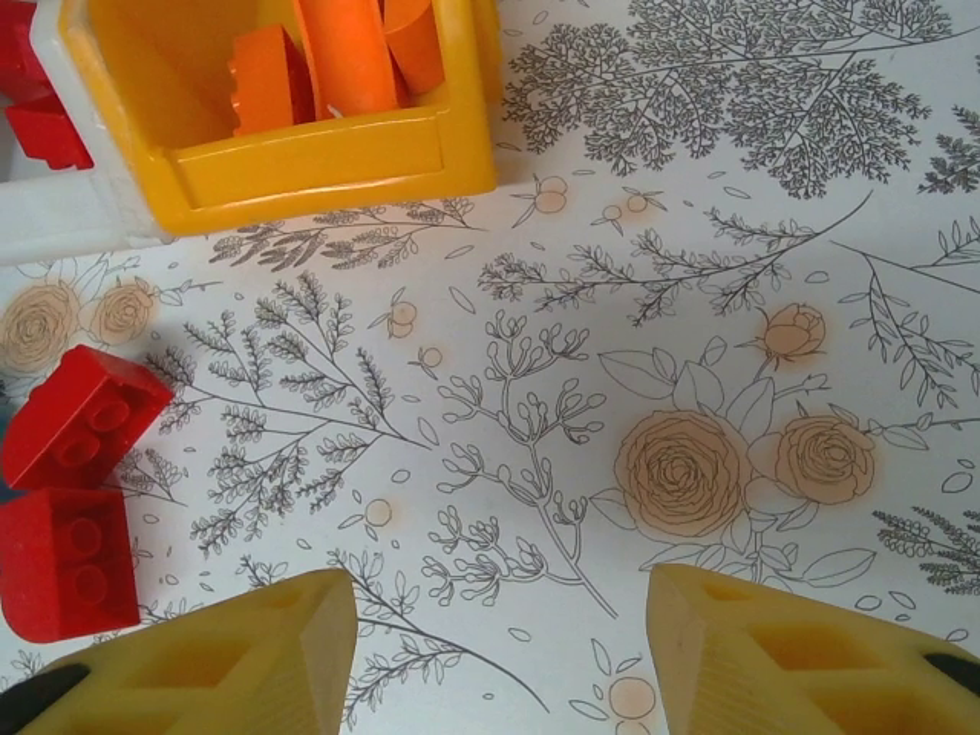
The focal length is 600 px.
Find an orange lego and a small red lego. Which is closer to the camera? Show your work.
Orange lego: at (273, 92), depth ≈ 21.0 cm
Small red lego: at (66, 582), depth ≈ 18.5 cm
Comparison: 18.5 < 21.0
Closer: small red lego
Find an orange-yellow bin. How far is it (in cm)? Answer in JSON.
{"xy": [150, 57], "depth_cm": 19.7}
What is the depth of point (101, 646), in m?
0.068
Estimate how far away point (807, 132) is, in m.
0.203
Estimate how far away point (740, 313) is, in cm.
19.1
